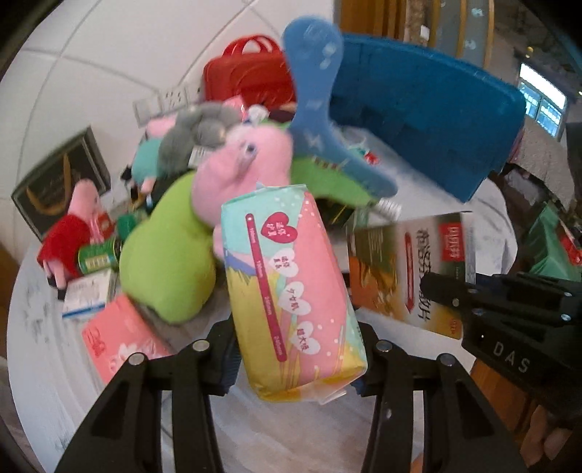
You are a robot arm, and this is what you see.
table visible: true
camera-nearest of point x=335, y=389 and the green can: point x=335, y=389
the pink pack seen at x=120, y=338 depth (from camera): 6.8 in
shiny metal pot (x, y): not in the image
